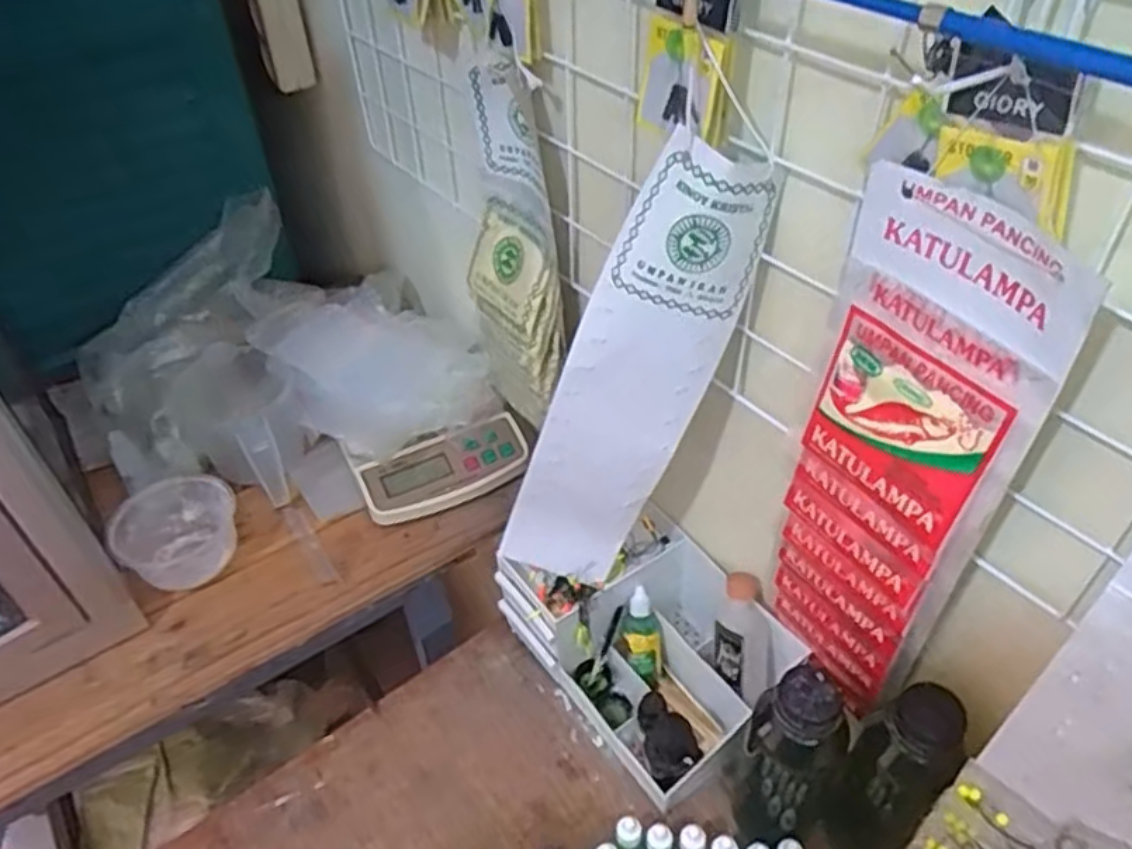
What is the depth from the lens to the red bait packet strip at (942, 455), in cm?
48.2
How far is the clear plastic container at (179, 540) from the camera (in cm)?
72.6
